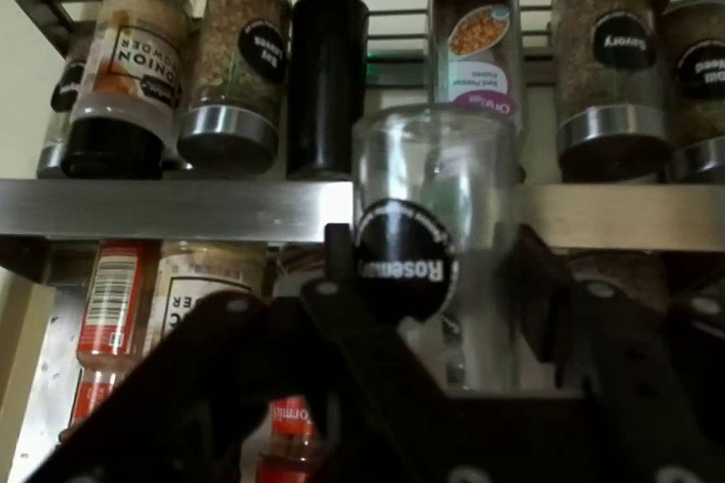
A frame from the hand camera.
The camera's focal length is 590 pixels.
depth of the round black label at (624, 46) -> The round black label at (624, 46) sits about 0.246 m away.
How far off is the spice bottle at (610, 102) from the round black label at (624, 46)? -> Approximately 0.027 m.
Tell me how wide the round black label at (624, 46) is. -> 0.024 m, roughly.
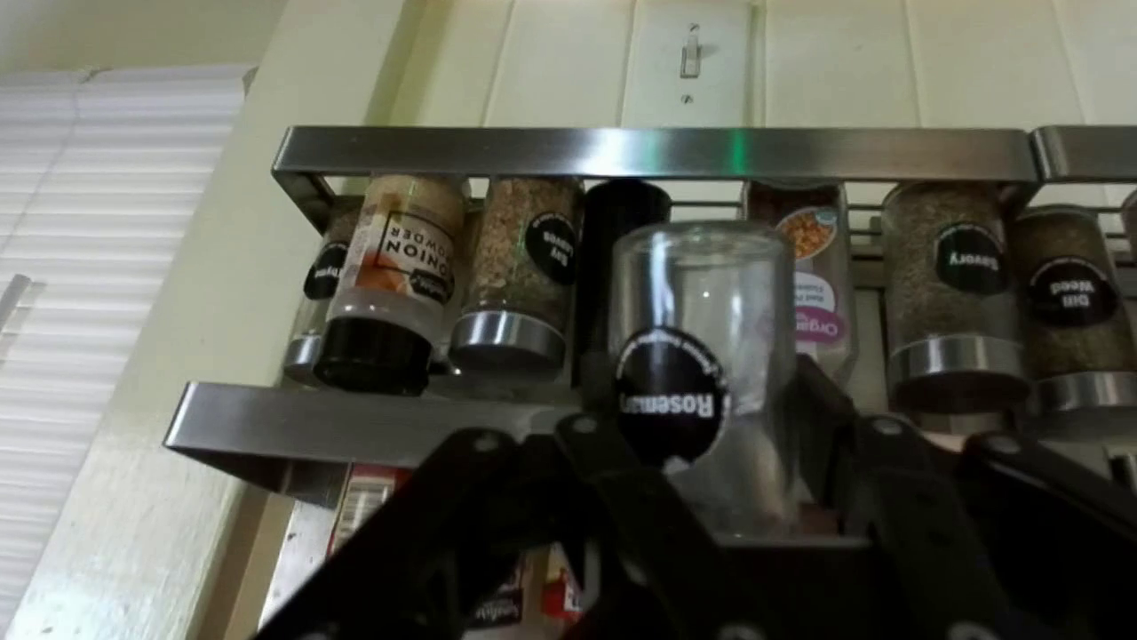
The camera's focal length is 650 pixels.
depth of the spice bottle at (957, 374) -> The spice bottle at (957, 374) sits about 0.222 m away.
How far off is the spice bottle at (957, 374) from the metal shelf lip at (1087, 152)? -> Approximately 0.102 m.
